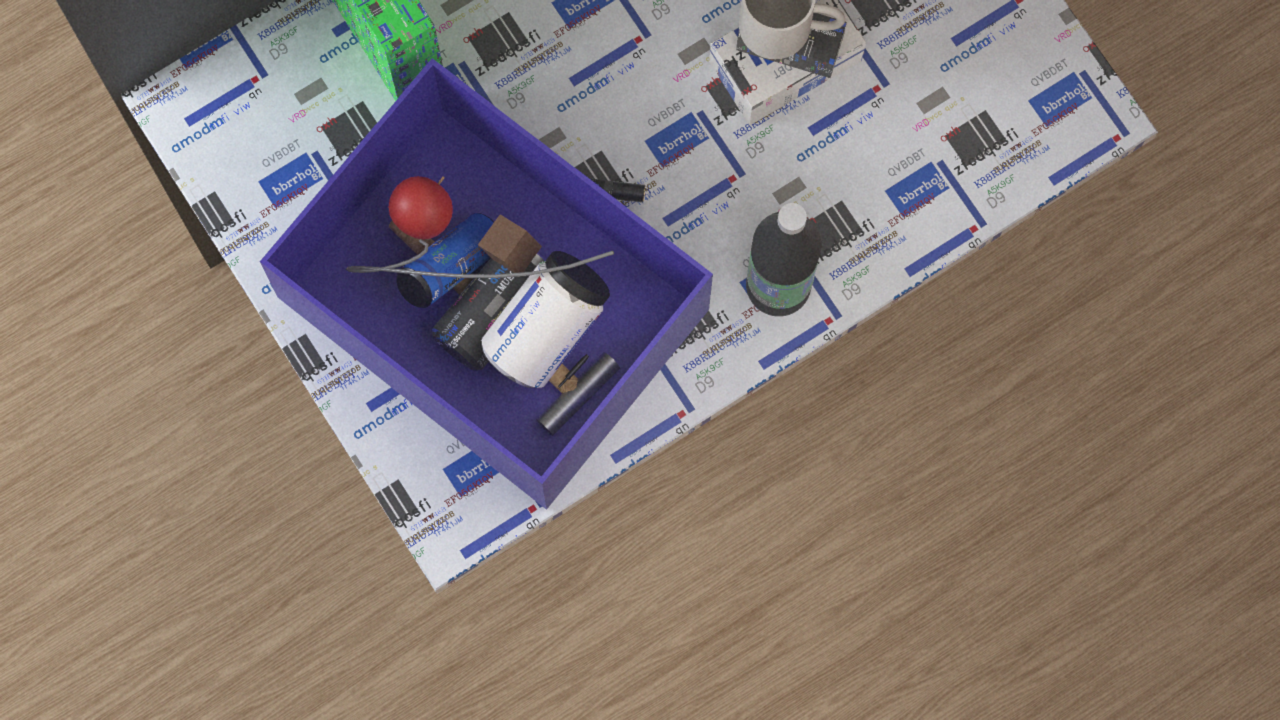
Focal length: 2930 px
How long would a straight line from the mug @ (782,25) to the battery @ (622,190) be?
Roughly 0.27 meters in a straight line.
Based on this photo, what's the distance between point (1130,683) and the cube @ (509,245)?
1.32 meters or so.
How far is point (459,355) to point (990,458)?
Around 1.12 meters.
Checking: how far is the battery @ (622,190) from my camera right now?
3.40 meters from the camera.
